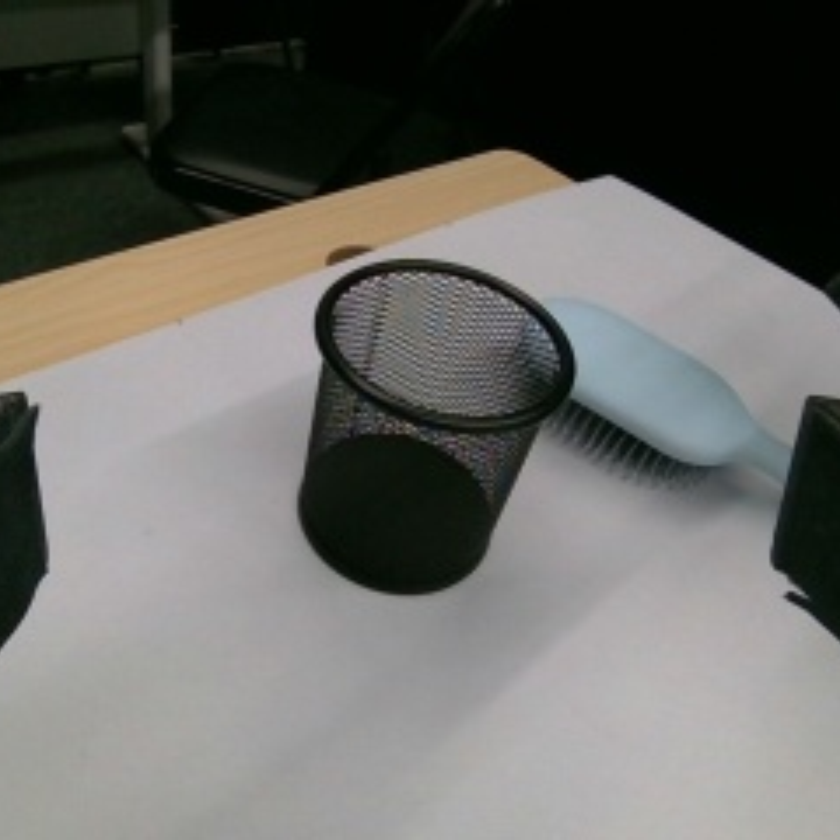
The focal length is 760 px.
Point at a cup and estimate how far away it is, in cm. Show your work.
Pixel: (449, 369)
Edges: (420, 592), (452, 265)
Apparent span = √((452 - 420)² + (592 - 265)²) = 329 px
Real span ≈ 12.7 cm
Depth = focal length · real span / apparent span = 760 · 12.7 / 329 = 29.3 cm
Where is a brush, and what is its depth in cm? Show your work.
Pixel: (656, 418)
Edges: (619, 473), (685, 354)
Apparent span = √((685 - 619)² + (473 - 354)²) = 136 px
Real span ≈ 6.5 cm
Depth = focal length · real span / apparent span = 760 · 6.5 / 136 = 36.3 cm
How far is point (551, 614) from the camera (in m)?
0.303
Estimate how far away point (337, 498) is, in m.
0.280
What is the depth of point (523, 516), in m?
0.338
